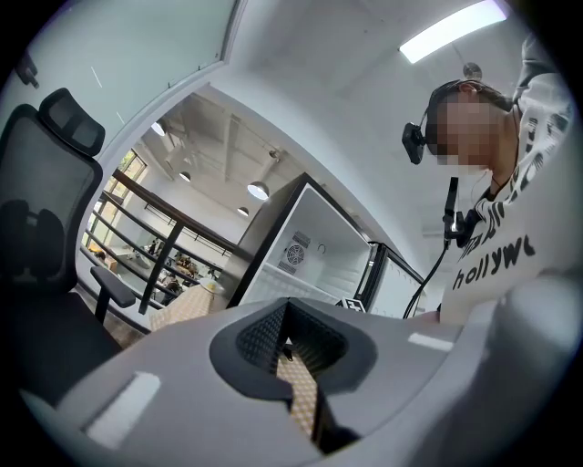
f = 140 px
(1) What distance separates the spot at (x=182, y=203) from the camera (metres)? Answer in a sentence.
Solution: The spot at (x=182, y=203) sits about 4.18m away.
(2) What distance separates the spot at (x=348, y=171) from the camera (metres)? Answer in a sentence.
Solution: The spot at (x=348, y=171) sits about 1.60m away.
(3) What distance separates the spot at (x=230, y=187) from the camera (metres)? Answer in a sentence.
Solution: The spot at (x=230, y=187) sits about 4.79m away.
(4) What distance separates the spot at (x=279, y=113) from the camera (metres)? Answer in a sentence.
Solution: The spot at (x=279, y=113) sits about 1.18m away.
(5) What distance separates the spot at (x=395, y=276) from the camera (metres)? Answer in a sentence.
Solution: The spot at (x=395, y=276) sits about 0.46m away.
